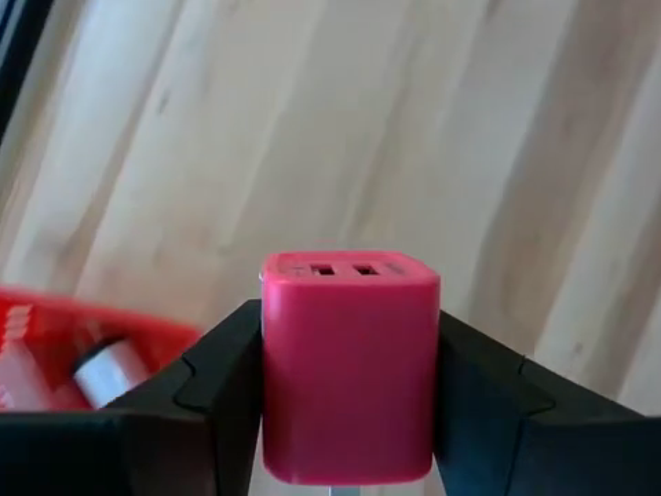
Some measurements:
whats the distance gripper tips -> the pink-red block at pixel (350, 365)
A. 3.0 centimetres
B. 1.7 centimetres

A

